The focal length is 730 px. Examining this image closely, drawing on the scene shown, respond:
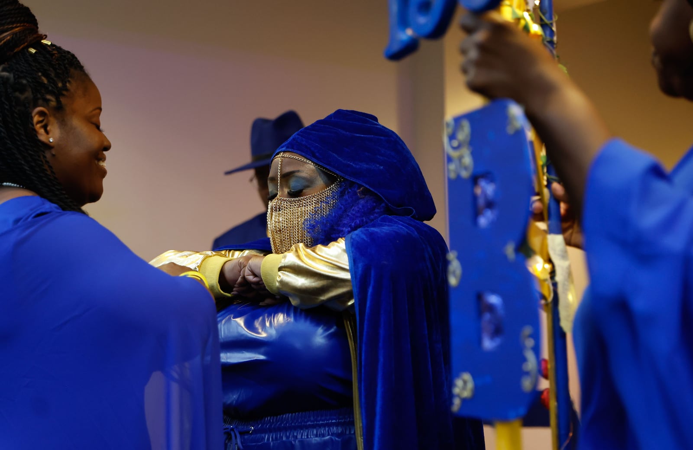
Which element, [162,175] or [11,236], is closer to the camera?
[11,236]

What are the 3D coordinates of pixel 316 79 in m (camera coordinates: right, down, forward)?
(-0.16, -0.79, 3.97)

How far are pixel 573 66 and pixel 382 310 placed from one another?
245 cm

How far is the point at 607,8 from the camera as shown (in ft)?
12.0

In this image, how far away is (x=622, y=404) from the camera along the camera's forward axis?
0.84 metres

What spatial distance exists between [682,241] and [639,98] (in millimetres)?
3196

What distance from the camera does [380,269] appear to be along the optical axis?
5.48 feet

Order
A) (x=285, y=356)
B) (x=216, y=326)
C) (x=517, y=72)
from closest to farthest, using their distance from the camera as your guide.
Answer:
1. (x=517, y=72)
2. (x=216, y=326)
3. (x=285, y=356)

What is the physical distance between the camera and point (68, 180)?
55.8 inches

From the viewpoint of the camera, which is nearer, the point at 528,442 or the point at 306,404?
the point at 306,404

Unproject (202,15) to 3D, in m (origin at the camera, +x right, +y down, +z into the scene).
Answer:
(-0.73, -1.06, 3.71)

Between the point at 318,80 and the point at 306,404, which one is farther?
the point at 318,80

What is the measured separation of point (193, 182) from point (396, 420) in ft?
7.64

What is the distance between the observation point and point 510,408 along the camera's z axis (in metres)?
0.80

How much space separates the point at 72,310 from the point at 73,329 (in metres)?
0.03

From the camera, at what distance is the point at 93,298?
1.20m

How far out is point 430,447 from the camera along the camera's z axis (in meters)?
1.65

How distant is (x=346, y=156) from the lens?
191cm

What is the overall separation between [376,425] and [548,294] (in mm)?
604

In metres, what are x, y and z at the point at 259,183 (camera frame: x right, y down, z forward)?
(-0.40, -0.19, 3.36)

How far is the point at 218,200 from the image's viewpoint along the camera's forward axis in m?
3.72

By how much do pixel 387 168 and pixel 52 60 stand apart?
84 cm

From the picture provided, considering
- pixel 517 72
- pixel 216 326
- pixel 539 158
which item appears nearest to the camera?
pixel 517 72
